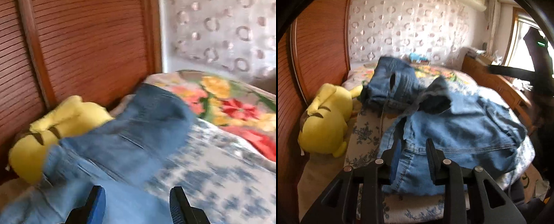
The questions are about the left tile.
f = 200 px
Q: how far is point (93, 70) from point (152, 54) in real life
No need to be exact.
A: 458 mm.
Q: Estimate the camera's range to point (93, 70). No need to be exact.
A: 907 mm.
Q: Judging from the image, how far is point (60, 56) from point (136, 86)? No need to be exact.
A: 539 mm.
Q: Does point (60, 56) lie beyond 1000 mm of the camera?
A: Nope.
